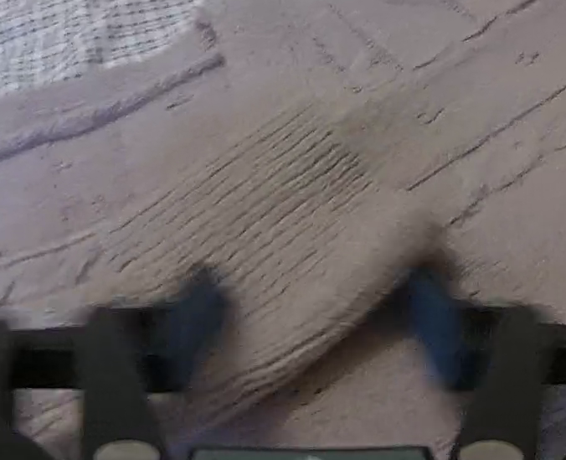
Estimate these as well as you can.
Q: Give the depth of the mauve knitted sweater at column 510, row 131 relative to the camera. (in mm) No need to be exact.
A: about 191 mm
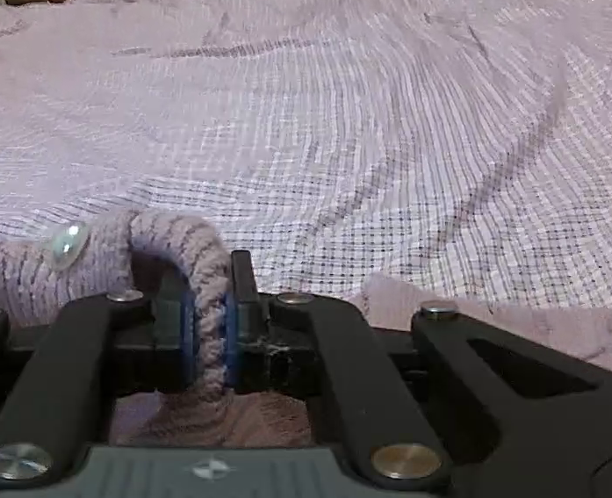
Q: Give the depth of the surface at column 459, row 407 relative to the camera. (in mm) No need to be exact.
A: about 79 mm
